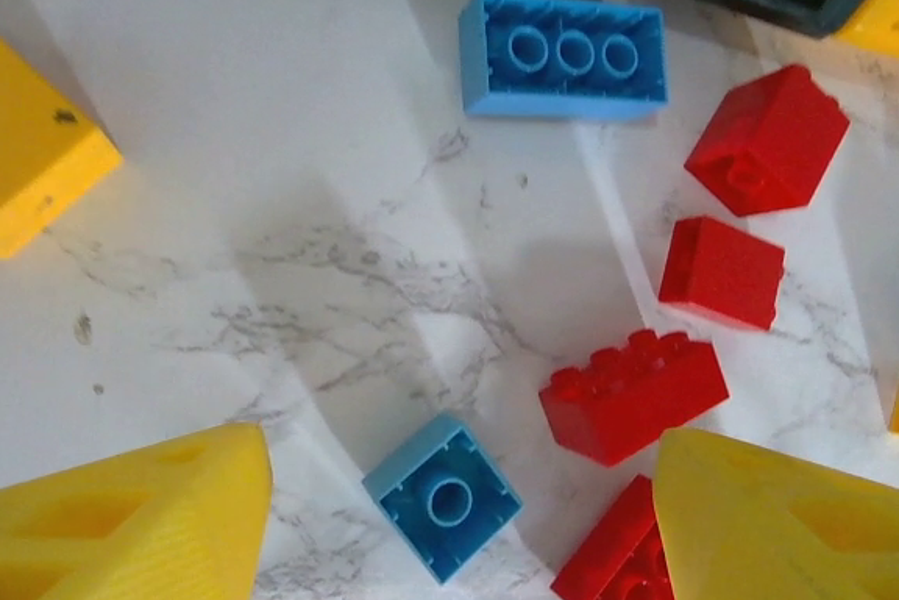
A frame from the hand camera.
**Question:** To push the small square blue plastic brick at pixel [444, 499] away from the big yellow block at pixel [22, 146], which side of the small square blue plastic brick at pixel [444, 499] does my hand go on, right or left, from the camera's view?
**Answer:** Left.

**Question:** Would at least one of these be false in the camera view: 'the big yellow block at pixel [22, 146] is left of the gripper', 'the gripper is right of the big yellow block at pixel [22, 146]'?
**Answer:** No.

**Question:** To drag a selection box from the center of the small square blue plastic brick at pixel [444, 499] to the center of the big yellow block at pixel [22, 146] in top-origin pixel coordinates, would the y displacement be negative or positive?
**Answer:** Negative.

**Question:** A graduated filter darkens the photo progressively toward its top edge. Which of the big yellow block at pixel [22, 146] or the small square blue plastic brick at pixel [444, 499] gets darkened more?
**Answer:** The big yellow block.

